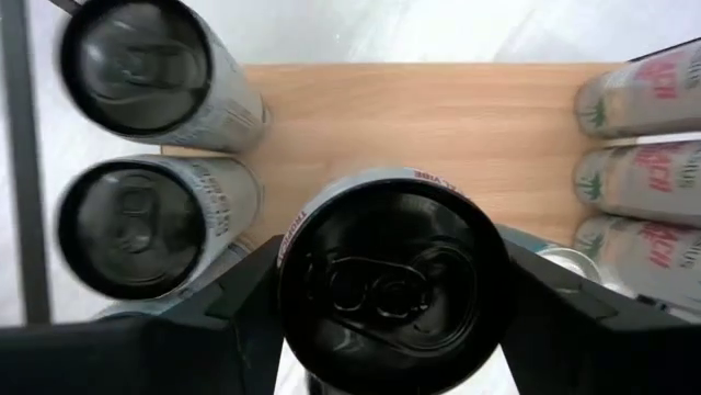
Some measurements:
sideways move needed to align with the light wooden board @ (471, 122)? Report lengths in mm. 91 millimetres to the right
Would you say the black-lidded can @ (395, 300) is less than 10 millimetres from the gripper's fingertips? No
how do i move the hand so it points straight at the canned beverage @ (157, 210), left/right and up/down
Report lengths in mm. 82 millimetres to the left / 6 millimetres up
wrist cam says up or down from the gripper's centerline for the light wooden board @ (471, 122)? Up
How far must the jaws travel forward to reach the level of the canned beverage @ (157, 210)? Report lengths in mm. 25 millimetres
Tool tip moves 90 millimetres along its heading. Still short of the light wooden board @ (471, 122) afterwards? Yes
